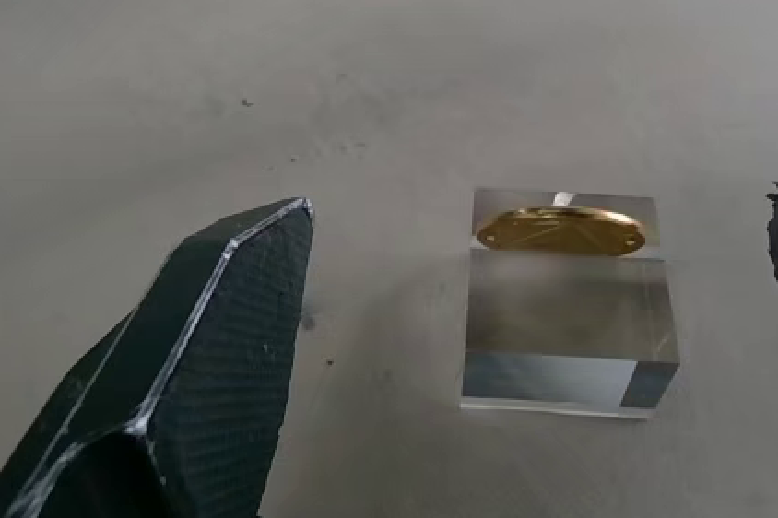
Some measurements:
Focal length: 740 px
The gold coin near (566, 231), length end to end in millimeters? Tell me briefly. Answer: About 26 mm, I think.
